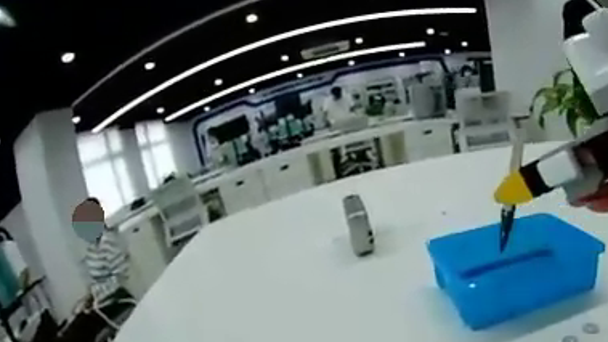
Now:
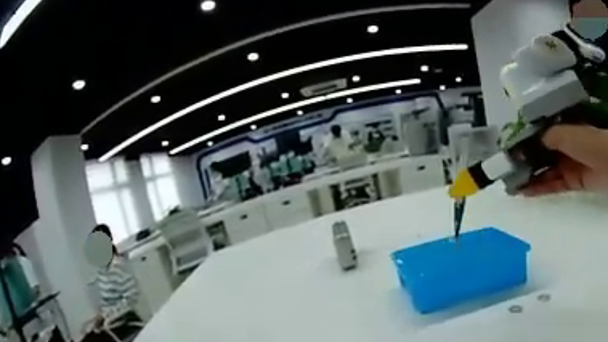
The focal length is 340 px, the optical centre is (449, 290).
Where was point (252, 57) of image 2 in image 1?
[251, 18]
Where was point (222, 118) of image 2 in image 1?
[219, 82]
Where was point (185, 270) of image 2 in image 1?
[180, 240]
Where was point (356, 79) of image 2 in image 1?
[359, 41]
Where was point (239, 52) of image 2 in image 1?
[237, 14]
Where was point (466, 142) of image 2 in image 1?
[474, 106]
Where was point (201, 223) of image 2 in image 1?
[195, 191]
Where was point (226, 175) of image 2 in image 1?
[224, 140]
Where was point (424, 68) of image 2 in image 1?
[430, 31]
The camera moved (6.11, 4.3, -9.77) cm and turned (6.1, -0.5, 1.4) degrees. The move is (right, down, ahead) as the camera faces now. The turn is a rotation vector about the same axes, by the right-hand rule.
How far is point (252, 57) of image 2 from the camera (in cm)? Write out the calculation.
Match in image 1: (251, 18)
Lens distortion: too large to triangulate
Estimated depth ≈ 272.0 cm
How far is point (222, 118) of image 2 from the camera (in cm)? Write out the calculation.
Match in image 1: (219, 82)
Lens distortion: too large to triangulate
Estimated depth ≈ 438.4 cm
